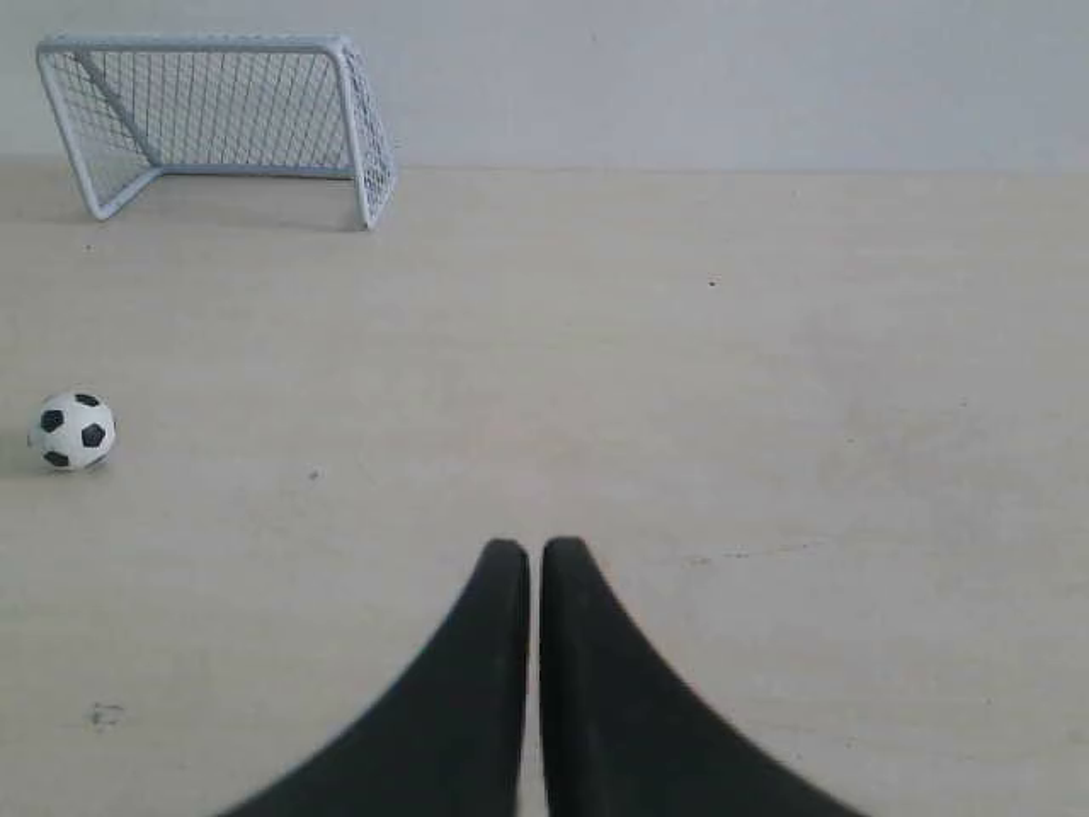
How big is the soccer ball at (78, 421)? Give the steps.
Physical size: about 3.5 cm
Opposite edges: (59, 468), (90, 394)
Size in the image = sqrt((90 - 59)^2 + (468 - 394)^2) = 80 px
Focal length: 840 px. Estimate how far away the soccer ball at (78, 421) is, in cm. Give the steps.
Depth = focal length * physical size / size in the image = 840 * 3.5 / 80 = 36.8 cm
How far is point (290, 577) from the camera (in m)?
0.343
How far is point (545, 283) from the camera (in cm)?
53.4
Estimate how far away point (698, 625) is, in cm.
32.0
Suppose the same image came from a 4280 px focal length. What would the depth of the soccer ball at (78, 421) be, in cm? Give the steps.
Depth = focal length * physical size / size in the image = 4280 * 3.5 / 80 = 187.2 cm
